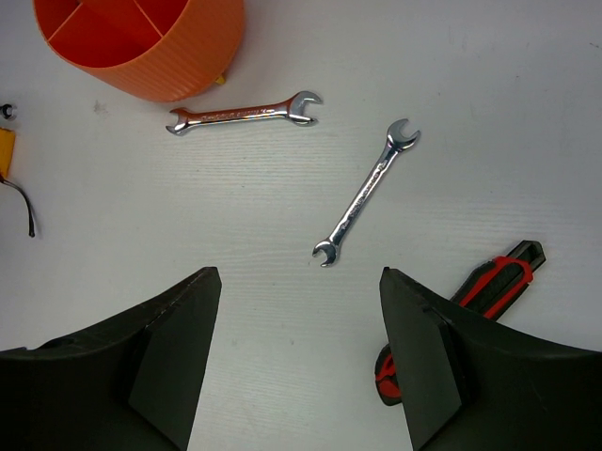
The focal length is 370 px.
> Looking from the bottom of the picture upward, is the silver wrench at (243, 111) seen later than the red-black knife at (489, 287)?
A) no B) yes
B
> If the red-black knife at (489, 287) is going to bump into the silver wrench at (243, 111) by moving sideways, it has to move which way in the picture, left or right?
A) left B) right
A
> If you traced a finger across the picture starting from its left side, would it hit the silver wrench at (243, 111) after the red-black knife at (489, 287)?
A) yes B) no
B
